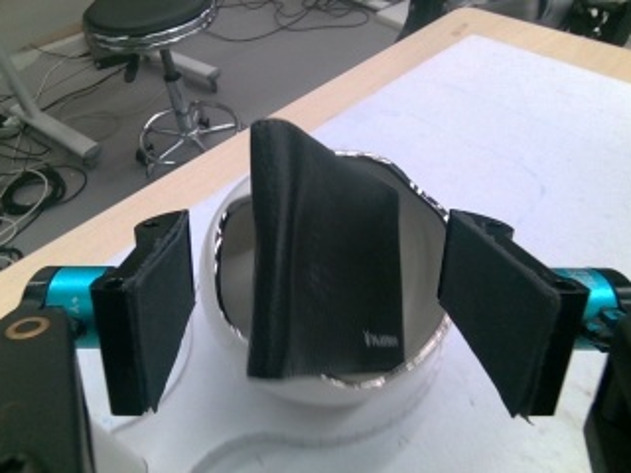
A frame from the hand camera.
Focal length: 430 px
- I'm checking: the wallet at (326, 267) further than 0.3 meters from the camera?
= nope
- What's the z-distance of point (133, 152) from the camera in m? Round it.
= 1.41
- Work out which of the bowl at (213, 288) and point (622, 241) is closer to the camera.
= bowl at (213, 288)
- At what distance from the camera does point (83, 209) appear in m? Round it.
= 1.25
- I'd like the distance from the camera to point (154, 77). Give it in m. Round it.
= 1.73
- Do you think point (288, 324) or point (2, 34) is closer to the camera?
= point (288, 324)
- Given 0.04 meters, is point (555, 351) nearer the camera than that?
= nope
